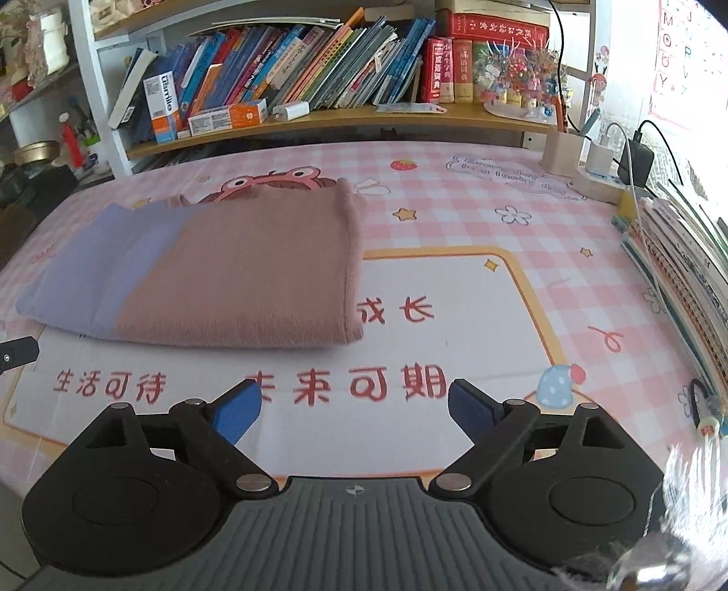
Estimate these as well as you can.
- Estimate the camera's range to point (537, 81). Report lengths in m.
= 0.447
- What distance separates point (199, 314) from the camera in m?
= 0.223
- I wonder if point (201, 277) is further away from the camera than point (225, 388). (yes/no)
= Yes
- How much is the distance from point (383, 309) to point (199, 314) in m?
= 0.135
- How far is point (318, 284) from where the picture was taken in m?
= 0.228
